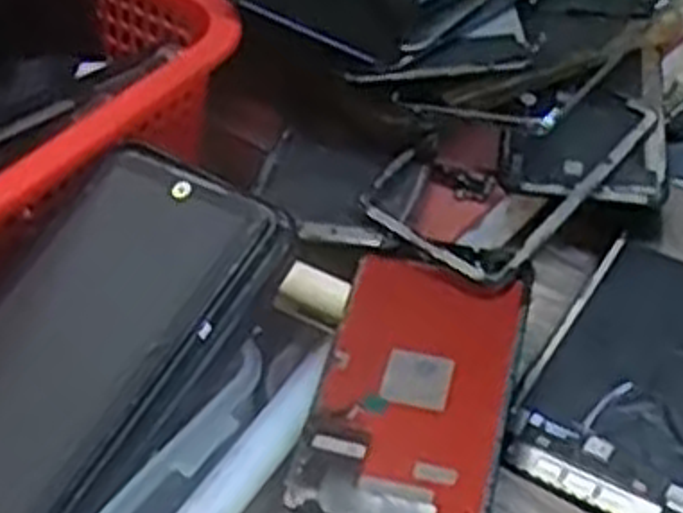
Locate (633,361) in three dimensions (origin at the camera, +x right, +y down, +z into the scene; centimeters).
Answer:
(10.7, 3.8, 42.3)

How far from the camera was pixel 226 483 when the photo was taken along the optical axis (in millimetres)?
357

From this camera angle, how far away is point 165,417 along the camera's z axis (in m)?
0.344

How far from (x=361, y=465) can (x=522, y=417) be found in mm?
76

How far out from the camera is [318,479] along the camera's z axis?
14.18 inches

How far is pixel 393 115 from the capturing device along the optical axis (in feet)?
1.499

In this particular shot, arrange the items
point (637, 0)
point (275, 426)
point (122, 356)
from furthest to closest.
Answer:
1. point (637, 0)
2. point (275, 426)
3. point (122, 356)

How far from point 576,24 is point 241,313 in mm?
229

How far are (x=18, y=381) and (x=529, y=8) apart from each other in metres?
0.280

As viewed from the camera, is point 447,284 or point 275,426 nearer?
point 275,426

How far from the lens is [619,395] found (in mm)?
414

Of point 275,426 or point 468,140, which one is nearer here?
point 275,426

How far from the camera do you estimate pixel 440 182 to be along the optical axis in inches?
18.00

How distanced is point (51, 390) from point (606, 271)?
0.729 ft

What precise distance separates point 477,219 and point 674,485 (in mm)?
126

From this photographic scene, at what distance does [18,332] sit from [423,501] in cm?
13.6

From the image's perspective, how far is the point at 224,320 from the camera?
0.355m

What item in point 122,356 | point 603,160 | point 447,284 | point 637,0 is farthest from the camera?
point 637,0

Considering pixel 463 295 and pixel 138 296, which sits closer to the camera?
pixel 138 296

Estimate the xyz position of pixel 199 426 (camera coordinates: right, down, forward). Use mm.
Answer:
(-43, 52, 355)

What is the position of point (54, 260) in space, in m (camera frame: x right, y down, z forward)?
(-0.092, 0.001, 0.376)

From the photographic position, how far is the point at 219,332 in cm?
35.5

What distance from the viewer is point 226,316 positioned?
355mm
